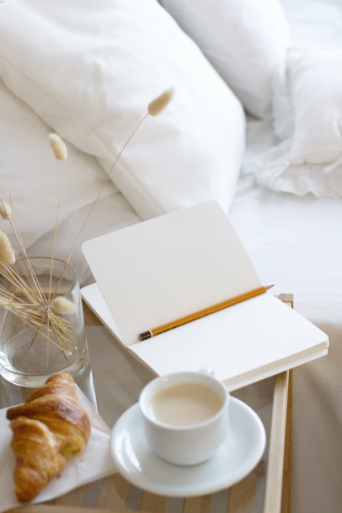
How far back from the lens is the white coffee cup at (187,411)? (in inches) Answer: 30.5 inches
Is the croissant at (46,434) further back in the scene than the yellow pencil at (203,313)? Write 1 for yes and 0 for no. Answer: 0
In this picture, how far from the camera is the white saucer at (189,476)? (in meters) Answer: 0.766 meters
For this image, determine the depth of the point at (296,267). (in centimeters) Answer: 121.5 centimeters
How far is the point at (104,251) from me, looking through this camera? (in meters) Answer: 0.982 meters
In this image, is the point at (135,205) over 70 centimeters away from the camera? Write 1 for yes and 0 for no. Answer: 1
